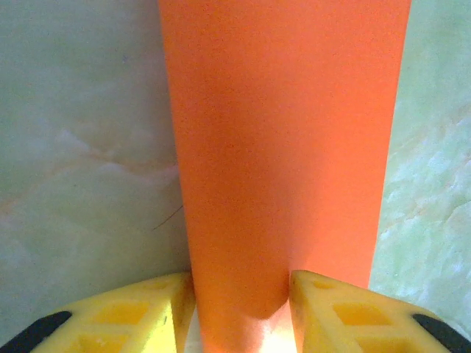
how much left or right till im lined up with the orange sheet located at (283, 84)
The side offset from the fingertips to the orange sheet works out to 0.012m to the right.
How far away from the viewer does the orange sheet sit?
The distance between the lens and the orange sheet is 0.079m.
